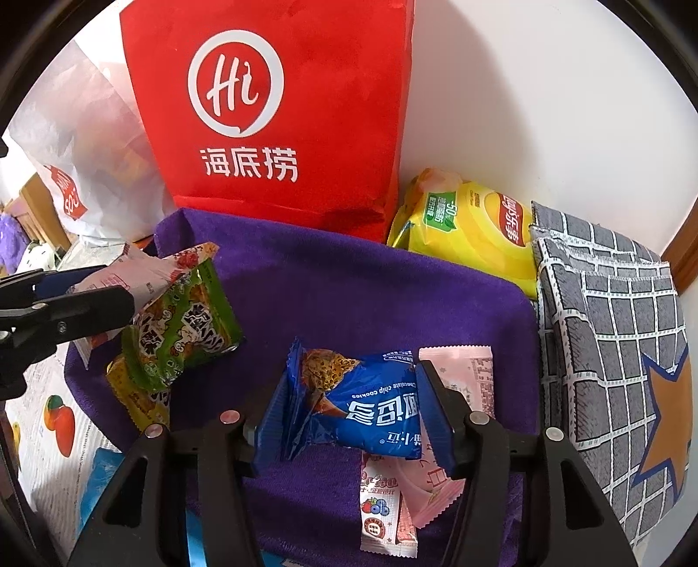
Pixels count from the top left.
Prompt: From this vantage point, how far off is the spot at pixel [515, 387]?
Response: 0.140 metres

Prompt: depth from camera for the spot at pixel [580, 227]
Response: 0.189 metres

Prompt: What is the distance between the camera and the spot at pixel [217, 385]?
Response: 0.162 metres

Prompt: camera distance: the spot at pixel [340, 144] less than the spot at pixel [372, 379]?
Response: No

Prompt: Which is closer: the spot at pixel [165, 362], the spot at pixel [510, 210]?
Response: The spot at pixel [165, 362]

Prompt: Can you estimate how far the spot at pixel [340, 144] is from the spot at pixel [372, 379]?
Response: 0.134 metres

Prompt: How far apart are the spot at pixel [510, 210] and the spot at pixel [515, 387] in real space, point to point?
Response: 0.166 metres

